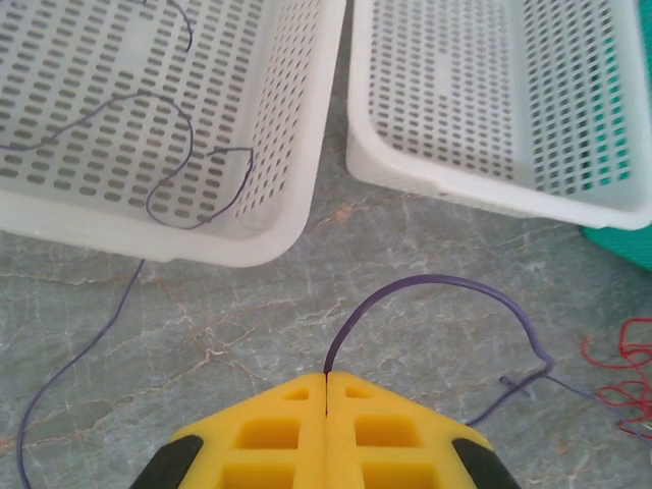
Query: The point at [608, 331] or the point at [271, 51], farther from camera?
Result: The point at [608, 331].
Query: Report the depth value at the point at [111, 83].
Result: Around 29.4 cm.
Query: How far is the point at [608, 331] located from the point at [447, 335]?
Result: Around 19.5 cm.
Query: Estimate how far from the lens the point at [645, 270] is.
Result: Around 44.2 cm.
